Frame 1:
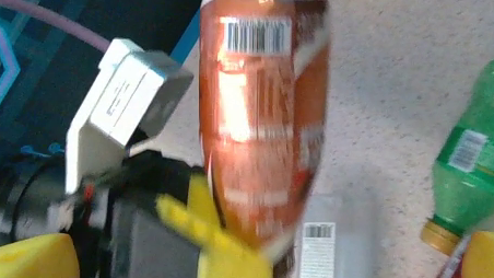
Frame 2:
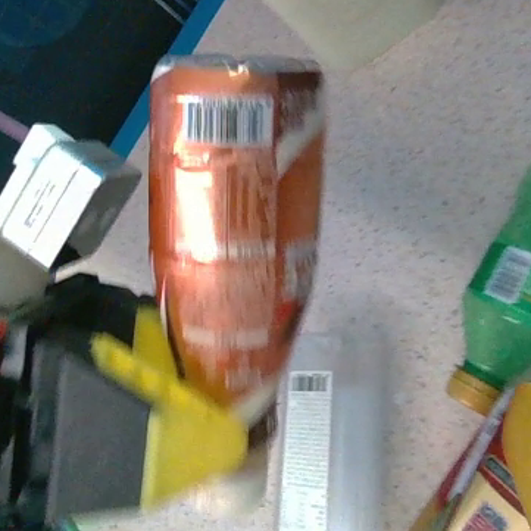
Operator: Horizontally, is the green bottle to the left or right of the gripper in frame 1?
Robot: Right.
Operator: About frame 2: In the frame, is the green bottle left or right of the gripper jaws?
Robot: Right.
